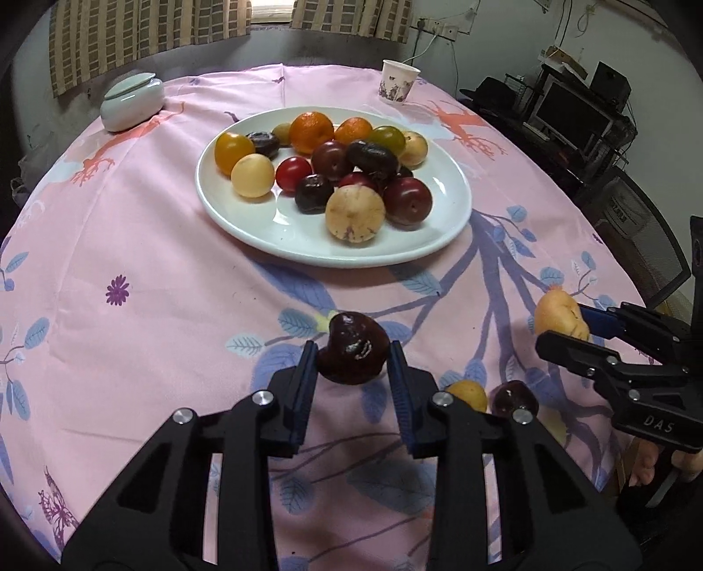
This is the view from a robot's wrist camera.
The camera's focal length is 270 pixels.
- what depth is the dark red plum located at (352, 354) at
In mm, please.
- 108 mm
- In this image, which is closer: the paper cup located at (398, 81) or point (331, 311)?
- point (331, 311)
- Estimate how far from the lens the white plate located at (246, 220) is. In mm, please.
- 193 mm
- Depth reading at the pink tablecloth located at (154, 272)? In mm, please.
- 164 mm
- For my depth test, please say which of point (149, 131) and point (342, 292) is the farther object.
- point (149, 131)
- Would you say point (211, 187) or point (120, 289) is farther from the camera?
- point (211, 187)
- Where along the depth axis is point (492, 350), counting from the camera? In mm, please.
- 172 mm
